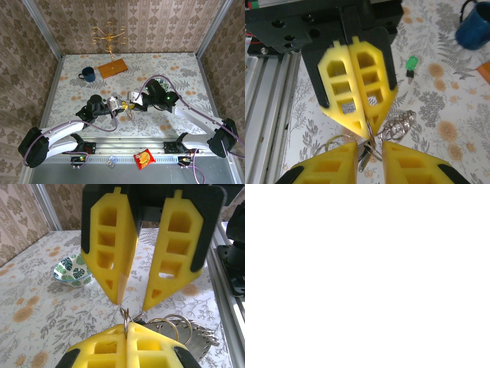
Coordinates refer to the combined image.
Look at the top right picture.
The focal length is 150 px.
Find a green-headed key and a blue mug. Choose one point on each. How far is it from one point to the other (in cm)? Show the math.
Green-headed key: at (411, 63), depth ≈ 35.7 cm
Blue mug: at (474, 24), depth ≈ 35.7 cm
Offset in the image plane ≈ 18.1 cm
Depth offset = 35.7 - 35.7 = 0.0 cm
Straight-line distance = sqrt(offset in the image plane^2 + depth offset^2) = sqrt(18.1^2 + 0.0^2) = 18.1 cm
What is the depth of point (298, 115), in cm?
28.0
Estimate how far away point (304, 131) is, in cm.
27.0
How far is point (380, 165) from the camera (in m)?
0.262
